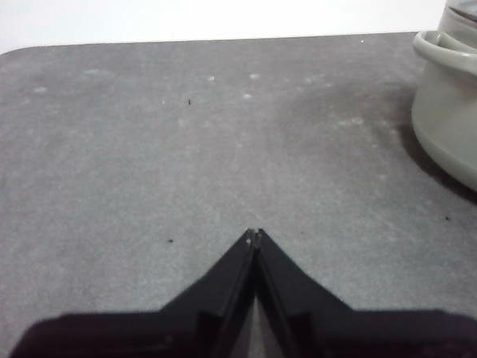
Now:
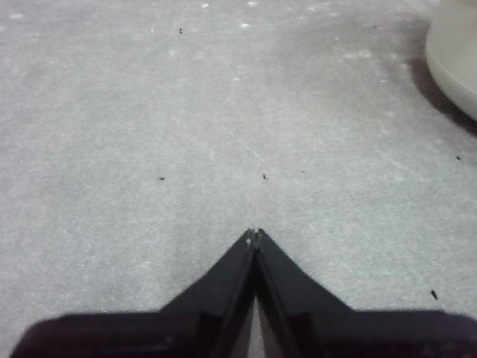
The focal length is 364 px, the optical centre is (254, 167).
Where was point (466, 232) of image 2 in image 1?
[458, 291]
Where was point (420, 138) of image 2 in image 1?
[411, 200]
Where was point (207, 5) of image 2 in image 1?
[213, 78]
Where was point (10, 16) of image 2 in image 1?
[34, 90]
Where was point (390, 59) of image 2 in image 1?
[381, 125]
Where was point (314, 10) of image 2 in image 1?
[311, 81]
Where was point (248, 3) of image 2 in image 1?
[250, 76]
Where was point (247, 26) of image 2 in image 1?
[249, 96]
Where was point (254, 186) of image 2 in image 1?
hidden
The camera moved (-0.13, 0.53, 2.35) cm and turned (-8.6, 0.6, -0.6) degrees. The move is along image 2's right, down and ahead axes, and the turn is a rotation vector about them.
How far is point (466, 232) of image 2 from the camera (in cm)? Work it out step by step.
In image 1: (458, 291)
Lens distortion: small
Corrected for the turn = (458, 291) rotated by (8.6, -0.6, 0.6) degrees = (444, 234)
Shift in x = 444 − 466 = -22 px
Pixels from centre = 444 − 254 = 190 px
Depth = (focal length × move right − pixels from centre × move ahead) ÷ shift = (364 × (-0.13) − 190 × 2.35) ÷ (-22) = (-47.32 − 446.5) ÷ (-22) = -493.82 ÷ (-22) = 22.4 cm
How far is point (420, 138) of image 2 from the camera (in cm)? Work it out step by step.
In image 1: (411, 200)
Lens distortion: small
Corrected for the turn = (411, 200) rotated by (8.6, -0.6, 0.6) degrees = (406, 147)
Shift in x = 406 − 420 = -14 px
Pixels from centre = 406 − 254 = 152 px
Depth = (focal length × move right − pixels from centre × move ahead) ÷ shift = (364 × (-0.13) − 152 × 2.35) ÷ (-14) = (-47.32 − 357.2) ÷ (-14) = -404.52 ÷ (-14) = 28.9 cm
